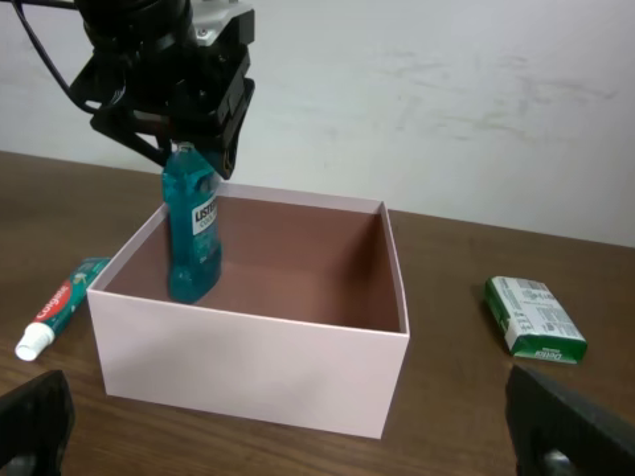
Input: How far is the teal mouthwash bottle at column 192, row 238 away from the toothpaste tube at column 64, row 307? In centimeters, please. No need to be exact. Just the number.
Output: 12
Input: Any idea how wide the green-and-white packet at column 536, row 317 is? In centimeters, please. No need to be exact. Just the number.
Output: 9
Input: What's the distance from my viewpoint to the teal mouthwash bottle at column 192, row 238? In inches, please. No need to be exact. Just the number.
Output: 14
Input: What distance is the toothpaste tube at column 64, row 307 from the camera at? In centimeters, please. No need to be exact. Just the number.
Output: 36
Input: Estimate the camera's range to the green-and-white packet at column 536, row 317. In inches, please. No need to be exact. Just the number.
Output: 14
